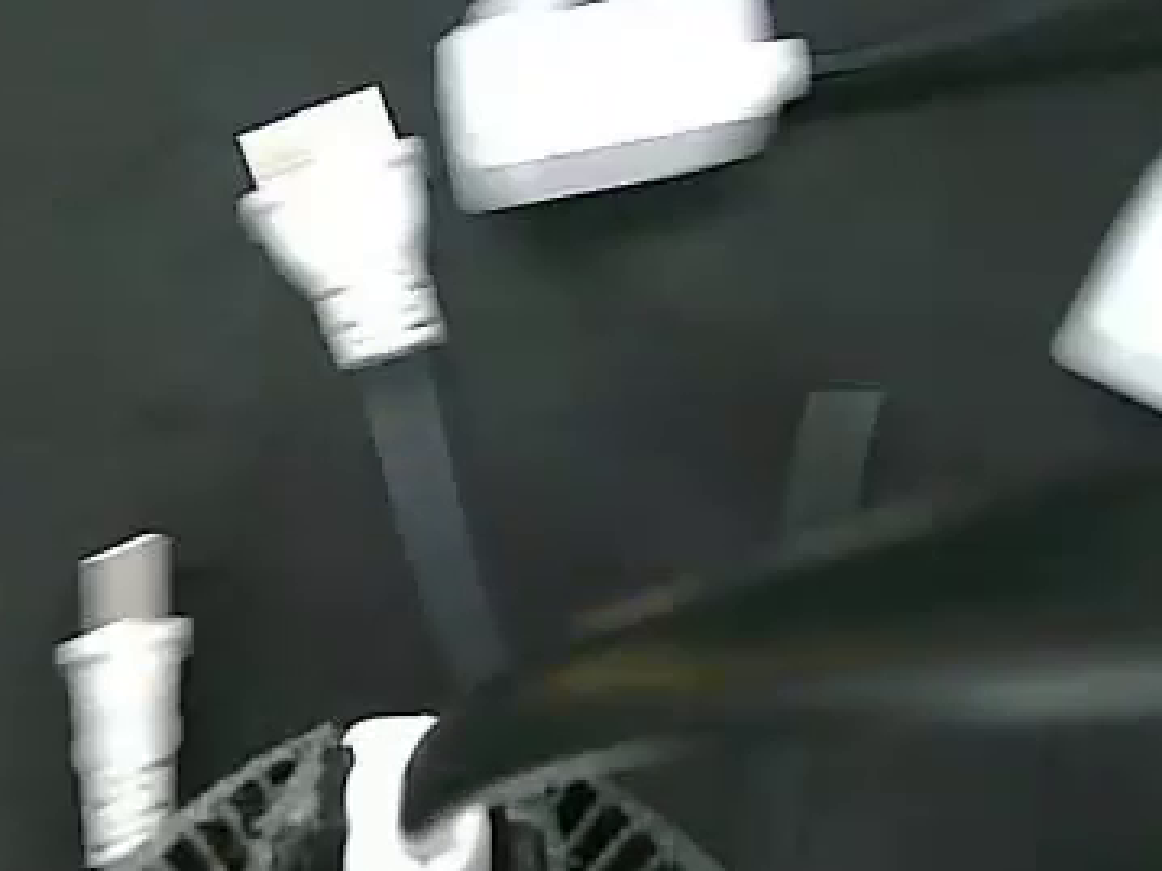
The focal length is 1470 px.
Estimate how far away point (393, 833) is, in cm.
12.1
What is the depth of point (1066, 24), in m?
0.29
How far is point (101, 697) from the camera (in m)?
0.25
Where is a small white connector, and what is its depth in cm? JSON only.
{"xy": [335, 205], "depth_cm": 28.5}
